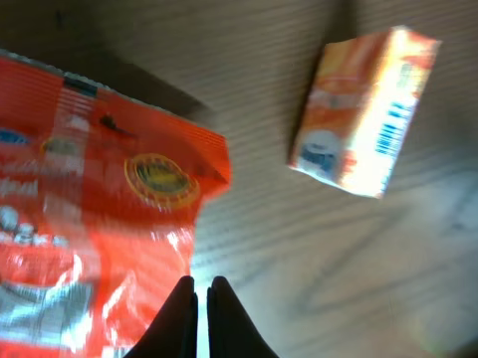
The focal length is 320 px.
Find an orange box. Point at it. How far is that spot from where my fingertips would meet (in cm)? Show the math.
Where the fingertips would meet: pixel (196, 294), depth ≈ 9.5 cm
Orange box: pixel (374, 68), depth ≈ 13.9 cm
Ahead = object depth - fingertip depth = 13.9 - 9.5 = 4.4 cm
Right of the fingertips ≈ 7.7 cm
Down from the fingertips ≈ -8.2 cm
Distance = sqrt(ahead^2 + right^2 + down^2) = sqrt(4.4^2 + 7.7^2 + (-8.2)^2) = 12.1 cm
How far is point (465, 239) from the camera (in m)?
0.259
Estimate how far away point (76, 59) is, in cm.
14.8
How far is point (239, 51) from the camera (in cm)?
16.9
